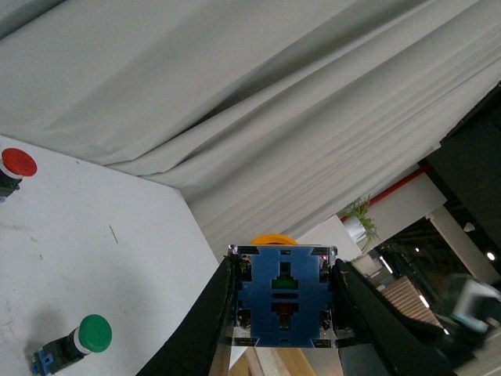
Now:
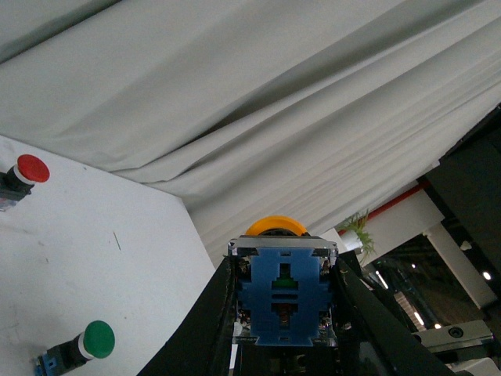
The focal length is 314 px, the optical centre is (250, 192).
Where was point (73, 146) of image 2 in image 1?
[64, 140]
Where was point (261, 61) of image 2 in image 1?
[252, 43]
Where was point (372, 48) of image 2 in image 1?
[367, 26]
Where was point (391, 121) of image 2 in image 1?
[389, 103]
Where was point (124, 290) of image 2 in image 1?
[123, 283]
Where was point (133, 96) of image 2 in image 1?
[121, 85]
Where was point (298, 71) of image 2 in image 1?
[291, 53]
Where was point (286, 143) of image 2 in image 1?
[283, 130]
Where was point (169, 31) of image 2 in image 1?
[153, 13]
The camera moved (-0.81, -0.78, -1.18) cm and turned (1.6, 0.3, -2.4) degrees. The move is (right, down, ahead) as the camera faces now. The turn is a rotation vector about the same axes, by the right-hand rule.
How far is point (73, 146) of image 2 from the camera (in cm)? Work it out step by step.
In image 1: (64, 140)
Lens distortion: small
With the camera's turn undone = (64, 140) rotated by (-1.6, -0.3, 2.4) degrees = (65, 141)
Parallax in x = 65 − 73 = -8 px, too small to triangulate
Depth by eye ≈ 52.8 cm
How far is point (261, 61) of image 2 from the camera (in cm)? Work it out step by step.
In image 1: (252, 43)
Lens distortion: small
With the camera's turn undone = (252, 43) rotated by (-1.6, -0.3, 2.4) degrees = (256, 54)
Parallax in y = 54 − 61 = -7 px, too small to triangulate
Depth by eye ≈ 53.7 cm
